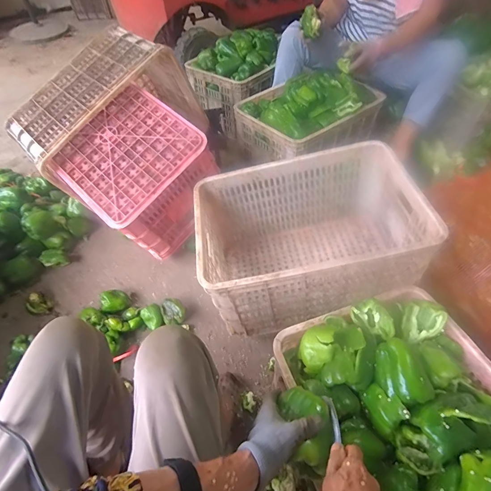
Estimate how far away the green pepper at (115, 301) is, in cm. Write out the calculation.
Edge pixels: (99, 302), (131, 302)
Actual size: about 10.1 cm
Size in pixels = 131 - 99 = 32 px
Focal length: about 320 px
Depth = focal length * actual size / size in pixels = 320 * 10.1 / 32 = 101.0 cm
